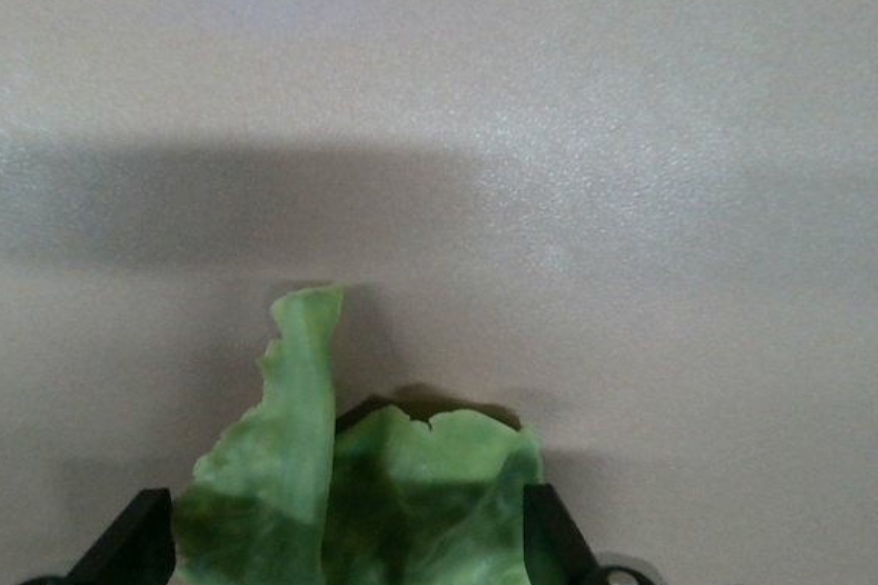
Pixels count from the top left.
Operator: Please estimate the fingertips' distance from the lettuce @ (370, 522). Measure in centimeters. Number only.
Robot: 2.2
